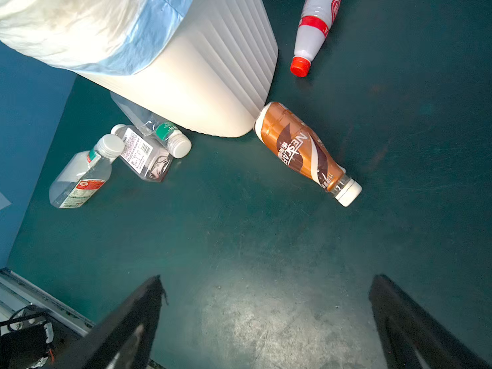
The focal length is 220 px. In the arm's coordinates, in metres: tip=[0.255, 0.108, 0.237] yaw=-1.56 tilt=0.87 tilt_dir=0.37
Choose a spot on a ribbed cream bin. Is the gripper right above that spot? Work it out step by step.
Ribbed cream bin: pixel (204, 84)
Where the gripper would land: (325, 256)
Gap right in the picture ≈ -0.098 m
Gap up in the picture ≈ 0.175 m
Picture right, in the arm's axes = (cos(yaw), sin(yaw)) = (cos(-1.56), sin(-1.56)) = (0.011, -1.000)
Picture up, in the arm's axes = (-sin(yaw), cos(yaw)) = (1.000, 0.011)
Move = gap right × picture right + gap up × picture up = -0.098 × (0.011, -1.000) + 0.175 × (1.000, 0.011) = (0.174, 0.100) m
Target = tip + move = (0.255, 0.108) + (0.174, 0.100) = (0.429, 0.208) m
Distance to move = √(0.174² + 0.100²) = 0.201 m
Lined up (within 0.02 m)? 0.201 ≥ 0.02, so no
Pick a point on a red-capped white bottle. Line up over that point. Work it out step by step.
Red-capped white bottle: pixel (321, 6)
Where the gripper would land: (325, 256)
Gap right in the picture ≈ 0.033 m
Gap up in the picture ≈ 0.334 m
Picture right, in the arm's axes = (cos(yaw), sin(yaw)) = (cos(-1.56), sin(-1.56)) = (0.011, -1.000)
Picture up, in the arm's axes = (-sin(yaw), cos(yaw)) = (1.000, 0.011)
Move = gap right × picture right + gap up × picture up = 0.033 × (0.011, -1.000) + 0.334 × (1.000, 0.011) = (0.334, -0.029) m
Target = tip + move = (0.255, 0.108) + (0.334, -0.029) = (0.589, 0.079) m
Distance to move = √(0.334² + (-0.029)²) = 0.335 m
Lined up already (within 0.02 m)? 0.335 ≥ 0.02, so no
